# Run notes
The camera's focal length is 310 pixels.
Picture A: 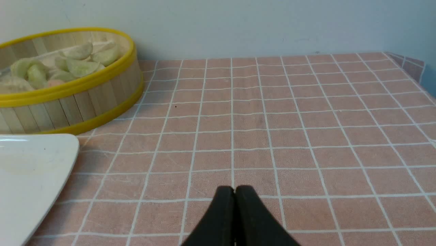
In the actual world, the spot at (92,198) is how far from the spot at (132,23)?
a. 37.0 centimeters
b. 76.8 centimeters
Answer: a.
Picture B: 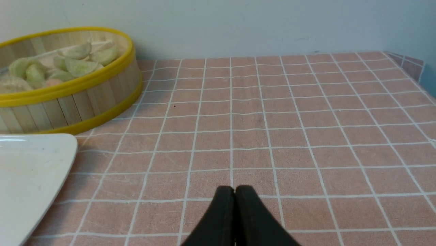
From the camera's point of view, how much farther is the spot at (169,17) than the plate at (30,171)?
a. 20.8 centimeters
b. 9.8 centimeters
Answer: a.
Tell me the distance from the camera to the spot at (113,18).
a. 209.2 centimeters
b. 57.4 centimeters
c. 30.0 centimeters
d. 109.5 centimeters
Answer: b.
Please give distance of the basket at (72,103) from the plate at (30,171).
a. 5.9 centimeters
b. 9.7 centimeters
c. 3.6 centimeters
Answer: b.
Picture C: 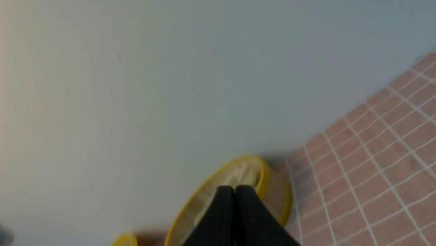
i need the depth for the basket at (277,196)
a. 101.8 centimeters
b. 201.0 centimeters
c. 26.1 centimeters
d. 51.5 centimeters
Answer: d.
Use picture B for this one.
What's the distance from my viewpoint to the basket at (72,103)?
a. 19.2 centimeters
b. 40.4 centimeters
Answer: b.
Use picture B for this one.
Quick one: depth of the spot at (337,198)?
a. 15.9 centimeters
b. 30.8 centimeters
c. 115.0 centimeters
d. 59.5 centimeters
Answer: b.
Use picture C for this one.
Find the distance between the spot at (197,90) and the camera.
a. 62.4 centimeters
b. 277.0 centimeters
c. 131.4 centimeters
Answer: a.
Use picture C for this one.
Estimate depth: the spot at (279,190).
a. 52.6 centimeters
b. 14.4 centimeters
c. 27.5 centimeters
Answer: a.
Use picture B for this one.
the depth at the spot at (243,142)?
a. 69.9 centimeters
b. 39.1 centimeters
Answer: b.
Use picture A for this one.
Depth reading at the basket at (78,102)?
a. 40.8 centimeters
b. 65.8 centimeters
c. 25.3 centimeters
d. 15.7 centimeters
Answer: a.
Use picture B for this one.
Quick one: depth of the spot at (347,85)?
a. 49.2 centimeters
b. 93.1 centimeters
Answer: a.
